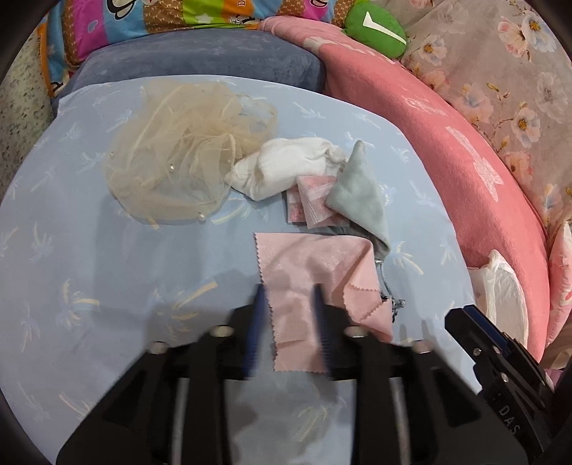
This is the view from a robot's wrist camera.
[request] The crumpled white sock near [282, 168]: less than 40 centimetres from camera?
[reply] yep
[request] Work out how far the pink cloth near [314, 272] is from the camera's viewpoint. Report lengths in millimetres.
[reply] It's 157 millimetres away.
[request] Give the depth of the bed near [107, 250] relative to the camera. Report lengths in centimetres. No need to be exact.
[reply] 13 centimetres, roughly.
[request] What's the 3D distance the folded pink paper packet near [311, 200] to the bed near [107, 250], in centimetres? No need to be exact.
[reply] Around 17 centimetres.
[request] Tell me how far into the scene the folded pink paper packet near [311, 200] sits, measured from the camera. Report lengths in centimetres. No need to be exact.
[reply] Estimated at 17 centimetres.
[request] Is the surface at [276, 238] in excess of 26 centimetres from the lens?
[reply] nope
